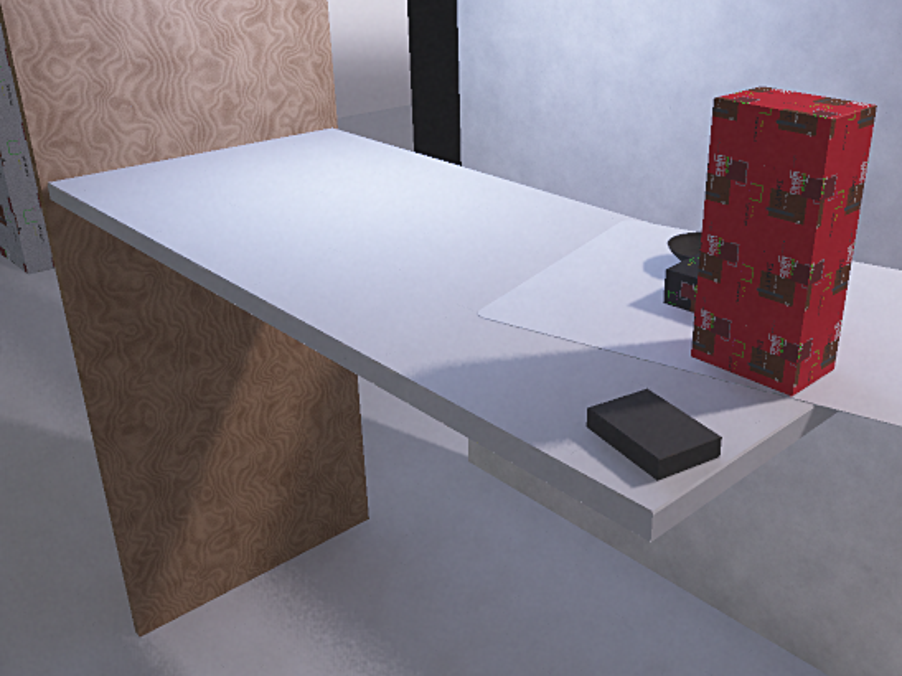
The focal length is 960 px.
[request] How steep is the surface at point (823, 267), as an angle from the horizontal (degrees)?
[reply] 90
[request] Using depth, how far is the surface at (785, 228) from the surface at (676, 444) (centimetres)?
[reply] 21.8
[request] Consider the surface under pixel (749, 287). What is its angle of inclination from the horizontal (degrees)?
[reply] 90
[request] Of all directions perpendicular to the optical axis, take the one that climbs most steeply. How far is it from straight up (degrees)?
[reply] 26
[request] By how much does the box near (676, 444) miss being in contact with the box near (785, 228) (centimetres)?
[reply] 11.1
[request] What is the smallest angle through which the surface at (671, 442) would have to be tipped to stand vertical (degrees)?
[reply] 90
